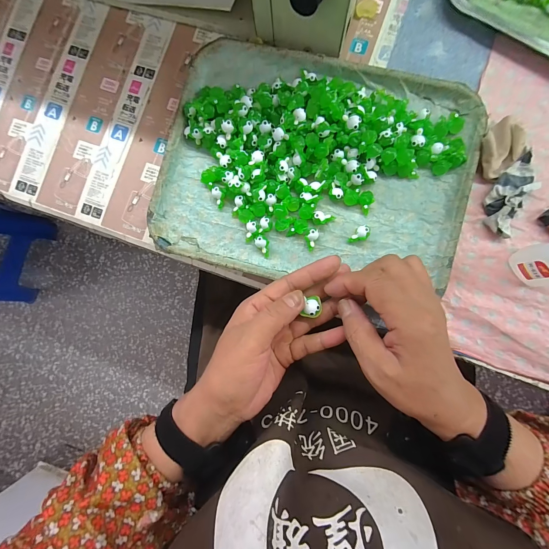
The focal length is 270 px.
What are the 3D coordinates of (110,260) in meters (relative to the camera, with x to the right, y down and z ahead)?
(-0.686, -0.058, 1.146)

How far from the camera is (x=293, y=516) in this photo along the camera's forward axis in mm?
189

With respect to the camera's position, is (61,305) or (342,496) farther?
(61,305)

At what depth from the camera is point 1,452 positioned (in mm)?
1190

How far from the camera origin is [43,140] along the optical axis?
36.1 centimetres

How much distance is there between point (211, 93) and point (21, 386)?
58.81 inches

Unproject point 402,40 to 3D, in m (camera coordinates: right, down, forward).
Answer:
(0.155, -0.283, 0.331)

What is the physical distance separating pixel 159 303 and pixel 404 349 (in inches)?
42.53

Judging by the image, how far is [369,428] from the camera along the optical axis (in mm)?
277

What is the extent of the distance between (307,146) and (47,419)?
1.511m

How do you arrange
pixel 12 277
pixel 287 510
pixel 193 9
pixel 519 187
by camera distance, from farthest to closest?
pixel 12 277 → pixel 193 9 → pixel 519 187 → pixel 287 510

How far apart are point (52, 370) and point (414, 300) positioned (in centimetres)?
146.9

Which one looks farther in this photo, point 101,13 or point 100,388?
point 100,388

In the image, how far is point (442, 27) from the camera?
328 millimetres

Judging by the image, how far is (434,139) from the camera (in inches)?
12.09

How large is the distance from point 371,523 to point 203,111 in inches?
15.87

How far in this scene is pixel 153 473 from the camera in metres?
0.220

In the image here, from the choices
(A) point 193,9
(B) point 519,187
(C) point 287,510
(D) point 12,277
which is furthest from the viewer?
(D) point 12,277

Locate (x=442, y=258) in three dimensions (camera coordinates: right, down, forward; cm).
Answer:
(18.2, -1.7, 29.6)

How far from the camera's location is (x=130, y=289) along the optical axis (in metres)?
1.134

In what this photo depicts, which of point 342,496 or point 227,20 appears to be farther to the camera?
point 227,20

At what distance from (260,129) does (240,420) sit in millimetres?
296

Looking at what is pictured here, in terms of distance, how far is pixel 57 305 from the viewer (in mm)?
1174
